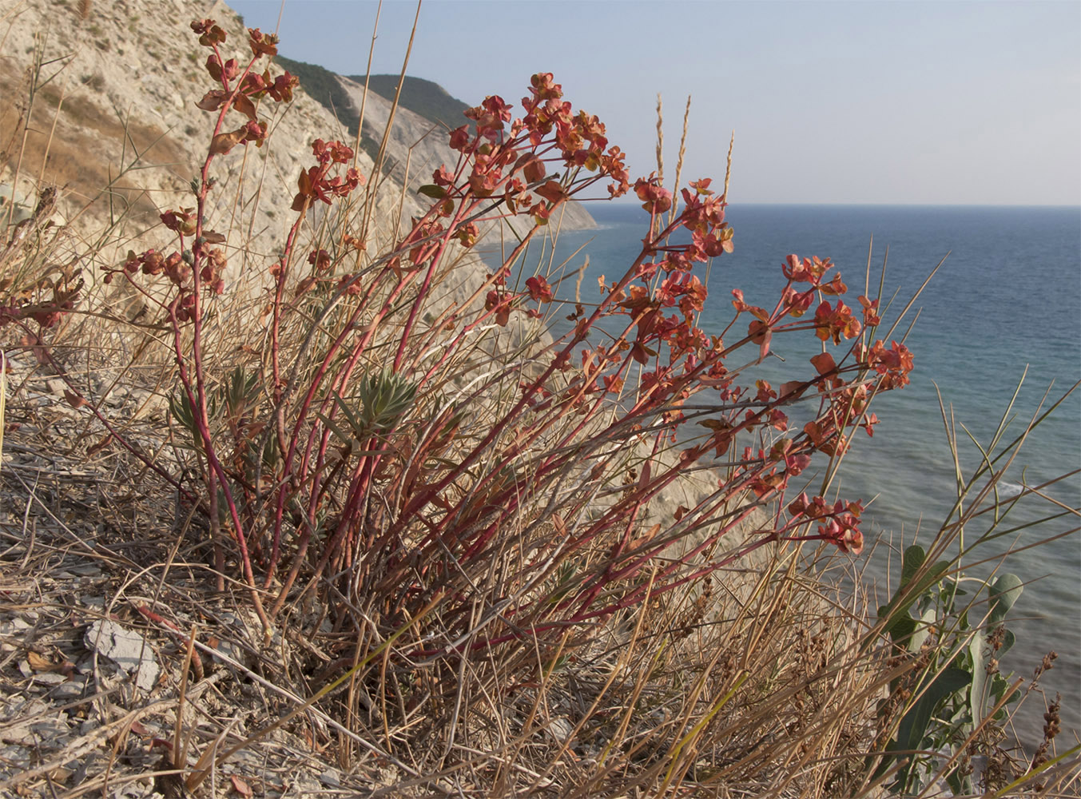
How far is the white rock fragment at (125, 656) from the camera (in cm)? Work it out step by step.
Edge pixels: (92, 624), (158, 674)
Physical size ≈ 4.5 cm
Size in pixels = √((158 - 92)² + (674 - 624)²) = 83 px
Focal length ≈ 800 px
Depth = focal length × physical size / size in pixels = 800 × 4.5 / 83 = 43.4 cm
